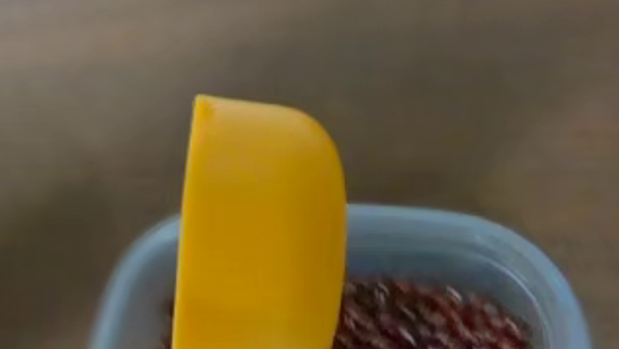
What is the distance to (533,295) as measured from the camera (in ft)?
0.644

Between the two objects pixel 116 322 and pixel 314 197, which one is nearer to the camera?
pixel 314 197

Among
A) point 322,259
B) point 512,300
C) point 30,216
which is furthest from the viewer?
point 30,216

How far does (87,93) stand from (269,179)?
1.078 ft

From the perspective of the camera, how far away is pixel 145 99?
1.252 feet

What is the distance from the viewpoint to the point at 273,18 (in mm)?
382

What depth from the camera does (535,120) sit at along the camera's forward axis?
0.305m

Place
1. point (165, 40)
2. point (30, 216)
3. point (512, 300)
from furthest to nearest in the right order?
point (165, 40) > point (30, 216) > point (512, 300)

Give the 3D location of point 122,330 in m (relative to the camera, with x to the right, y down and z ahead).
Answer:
(-0.071, 0.059, 0.231)

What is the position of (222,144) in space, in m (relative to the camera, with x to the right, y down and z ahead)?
(-0.015, -0.005, 0.108)

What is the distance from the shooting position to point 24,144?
0.396m

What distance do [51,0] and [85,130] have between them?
138mm

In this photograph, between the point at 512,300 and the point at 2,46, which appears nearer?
the point at 512,300

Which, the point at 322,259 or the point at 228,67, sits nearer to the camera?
the point at 322,259

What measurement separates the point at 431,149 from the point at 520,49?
0.064 m

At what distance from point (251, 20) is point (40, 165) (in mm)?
160

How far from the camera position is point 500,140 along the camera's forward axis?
30.5 cm

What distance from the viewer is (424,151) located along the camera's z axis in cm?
31.3

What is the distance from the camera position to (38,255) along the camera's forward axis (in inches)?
13.74

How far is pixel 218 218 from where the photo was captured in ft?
0.333

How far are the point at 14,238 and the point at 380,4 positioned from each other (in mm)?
250

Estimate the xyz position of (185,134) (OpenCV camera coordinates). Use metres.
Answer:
(-0.072, -0.023, 0.360)

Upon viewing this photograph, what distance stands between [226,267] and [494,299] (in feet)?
0.484
